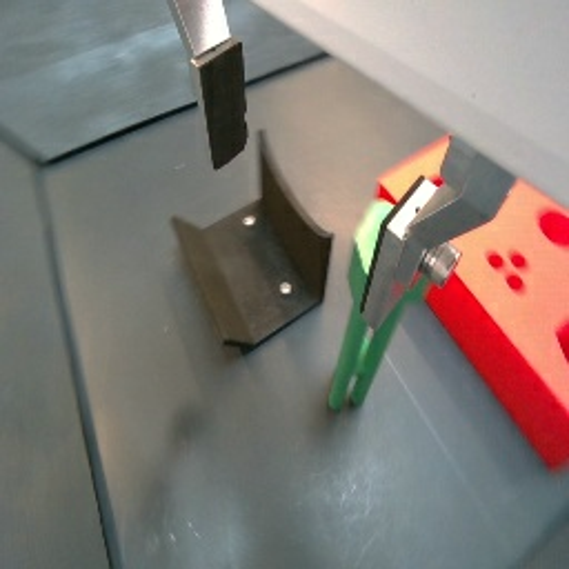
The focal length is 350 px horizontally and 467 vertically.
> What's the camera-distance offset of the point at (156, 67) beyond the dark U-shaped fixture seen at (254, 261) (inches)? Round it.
4 in
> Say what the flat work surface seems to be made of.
Grey metal or smooth plastic
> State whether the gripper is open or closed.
The gripper is open.
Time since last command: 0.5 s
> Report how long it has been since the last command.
It has been 0.5 s since the last command.
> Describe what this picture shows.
A robot gripper's two fingers are over a grey surface with a dark U-shaped bracket, a green two-pronged object and a red block with holes.
